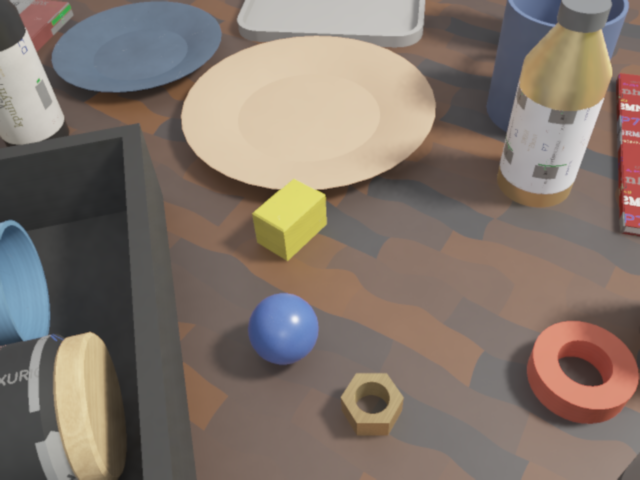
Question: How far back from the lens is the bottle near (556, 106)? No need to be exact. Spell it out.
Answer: Forty-two centimetres

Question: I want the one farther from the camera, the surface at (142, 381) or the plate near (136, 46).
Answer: The plate near (136, 46)

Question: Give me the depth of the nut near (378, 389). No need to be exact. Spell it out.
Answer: Thirty-eight centimetres

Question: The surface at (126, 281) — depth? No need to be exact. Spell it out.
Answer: Forty-five centimetres

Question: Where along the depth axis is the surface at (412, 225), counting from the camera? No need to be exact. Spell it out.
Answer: Forty-eight centimetres

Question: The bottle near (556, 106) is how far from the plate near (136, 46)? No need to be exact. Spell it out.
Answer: Forty-five centimetres

